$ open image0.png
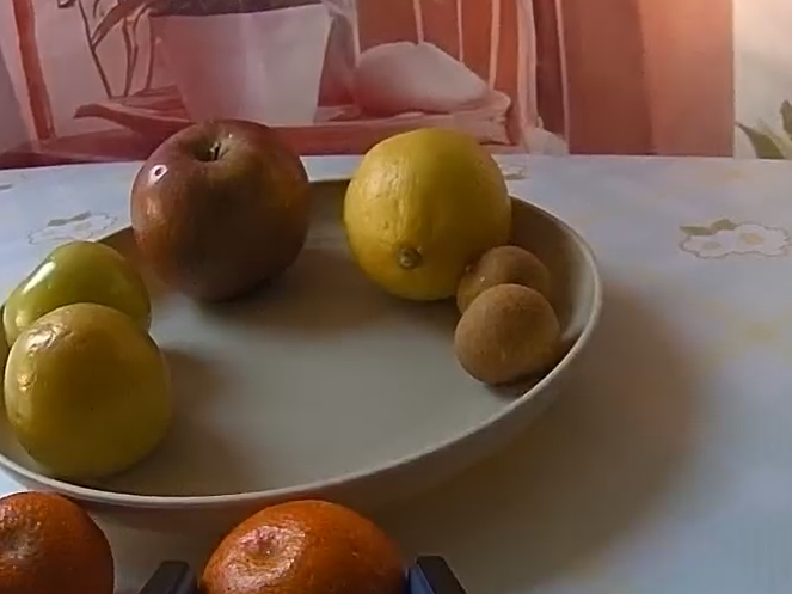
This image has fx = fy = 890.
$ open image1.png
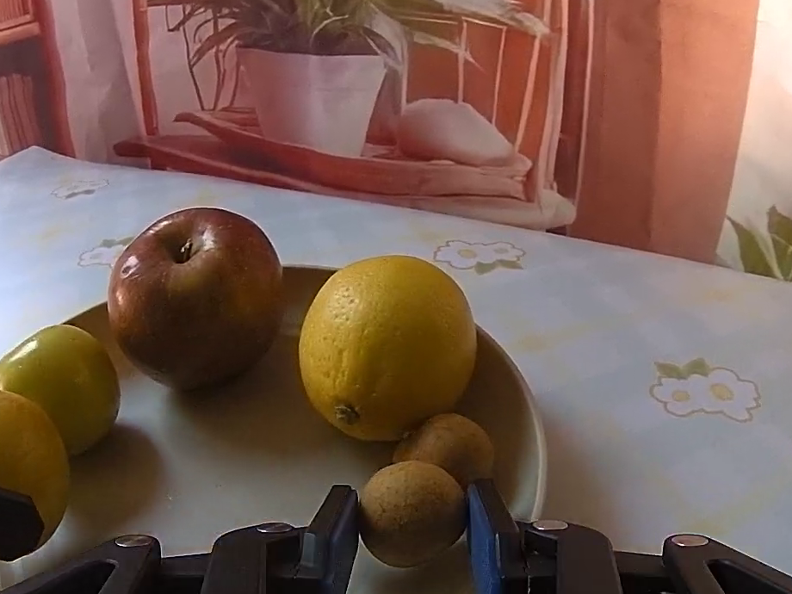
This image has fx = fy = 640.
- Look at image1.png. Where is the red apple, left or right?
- Left
